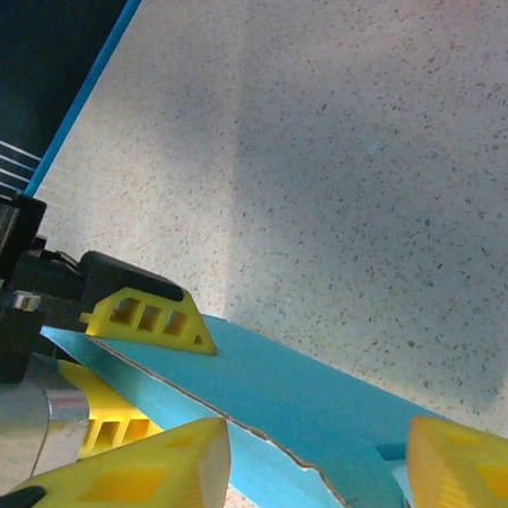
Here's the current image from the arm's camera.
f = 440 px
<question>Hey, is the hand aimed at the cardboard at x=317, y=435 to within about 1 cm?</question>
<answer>No</answer>
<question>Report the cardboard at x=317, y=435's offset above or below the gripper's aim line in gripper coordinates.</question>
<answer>2.4 cm down</answer>
